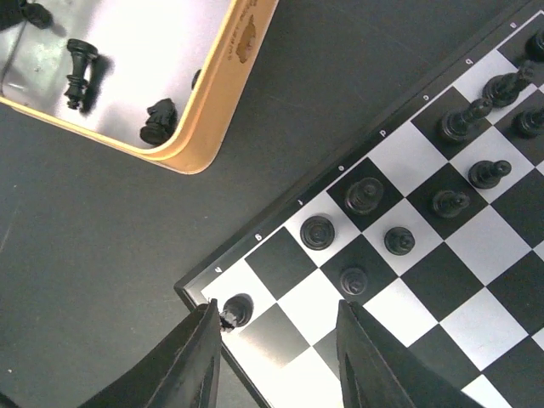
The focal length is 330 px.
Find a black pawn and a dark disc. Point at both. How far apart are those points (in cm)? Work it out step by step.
Black pawn: pixel (486, 173), depth ≈ 17.3 cm
Dark disc: pixel (316, 229), depth ≈ 18.5 cm
Difference across the image ≈ 9.3 cm
Depth difference = 18.5 − 17.3 = 1.2 cm
Total distance = √(difference across the image² + depth difference²) = √(9.3² + 1.2²) = 9.4 cm
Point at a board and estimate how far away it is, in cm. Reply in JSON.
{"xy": [460, 299], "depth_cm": 17.8}
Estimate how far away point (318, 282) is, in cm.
19.0
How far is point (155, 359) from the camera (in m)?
0.063
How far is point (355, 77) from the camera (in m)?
0.214
